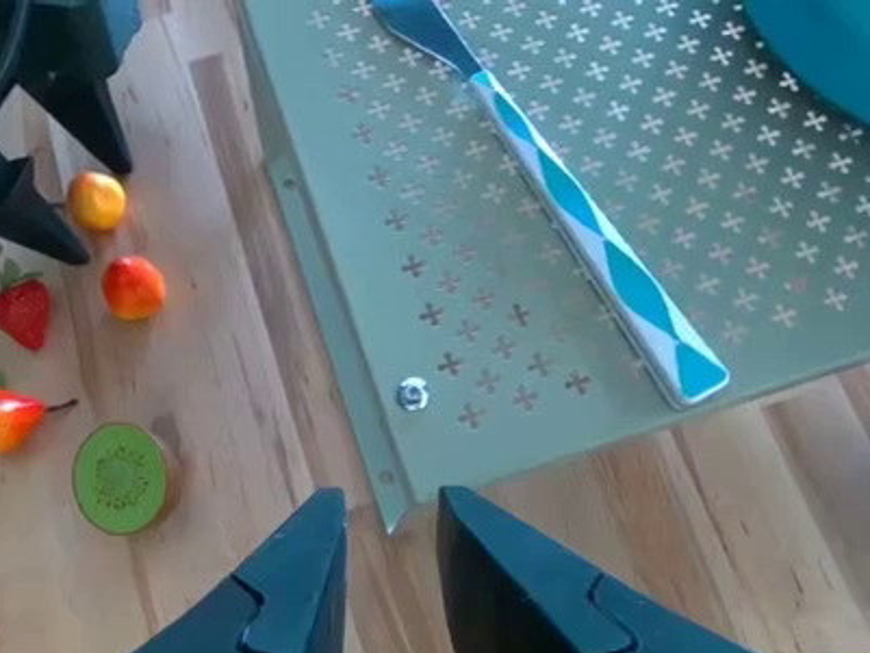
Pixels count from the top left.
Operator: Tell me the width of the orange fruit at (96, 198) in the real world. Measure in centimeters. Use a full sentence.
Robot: To fit around the orange fruit at (96, 198), the fingers should spread 3.0 cm.
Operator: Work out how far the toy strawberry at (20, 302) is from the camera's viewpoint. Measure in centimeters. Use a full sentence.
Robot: In camera coordinates, the toy strawberry at (20, 302) has a depth of 34.6 cm.
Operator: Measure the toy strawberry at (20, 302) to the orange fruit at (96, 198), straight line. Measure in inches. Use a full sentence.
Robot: Measured in 3D, the distance from the toy strawberry at (20, 302) to the orange fruit at (96, 198) is 2.6 in.
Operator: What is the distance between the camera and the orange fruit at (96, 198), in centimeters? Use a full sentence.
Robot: The camera sees the orange fruit at (96, 198) at a depth of 36.4 cm.
